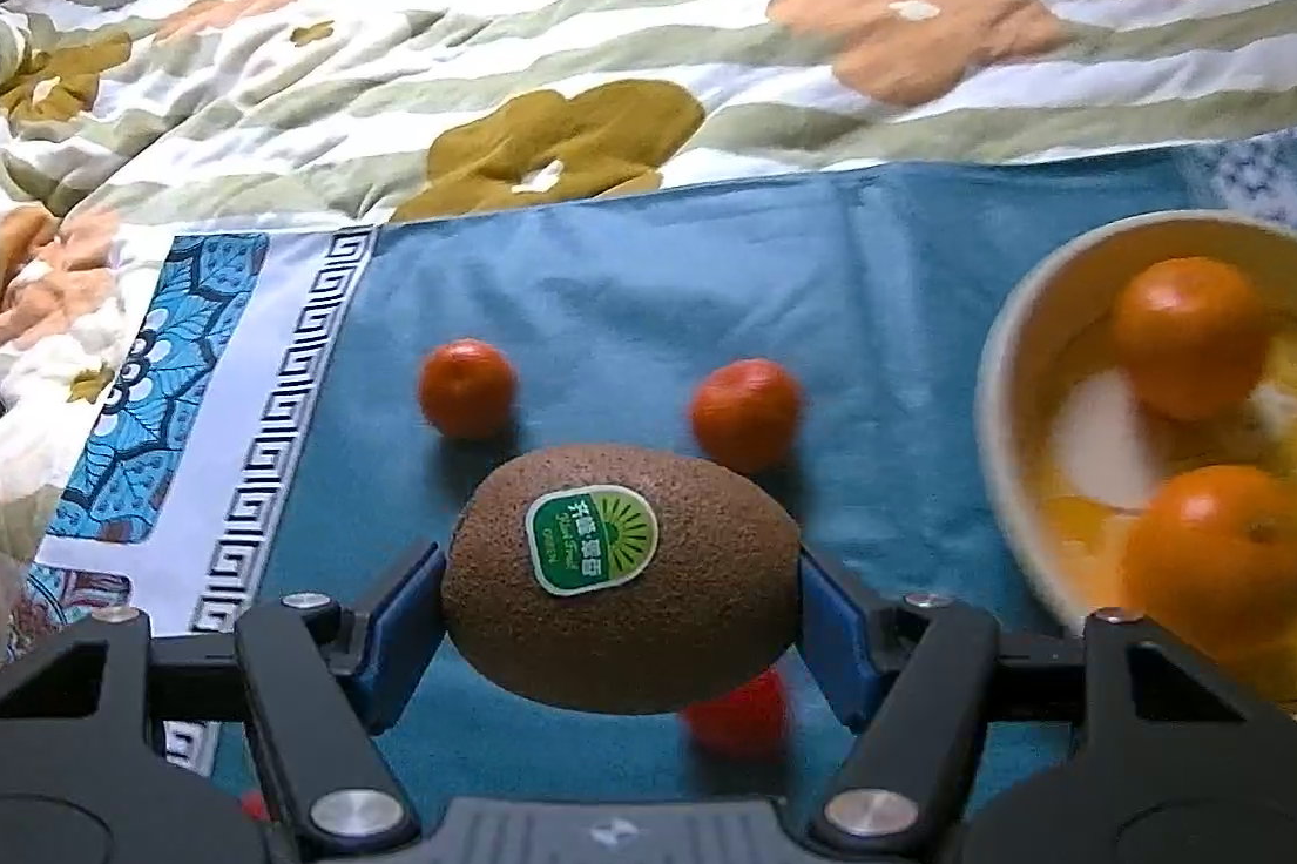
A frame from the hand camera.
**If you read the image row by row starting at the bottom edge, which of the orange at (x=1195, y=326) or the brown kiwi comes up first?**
the brown kiwi

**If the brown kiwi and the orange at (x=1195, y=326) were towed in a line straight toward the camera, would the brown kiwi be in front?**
yes

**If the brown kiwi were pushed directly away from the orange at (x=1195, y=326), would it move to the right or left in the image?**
left

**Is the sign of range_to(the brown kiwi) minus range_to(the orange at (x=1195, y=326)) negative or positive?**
negative

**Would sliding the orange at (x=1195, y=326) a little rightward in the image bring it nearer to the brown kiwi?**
no

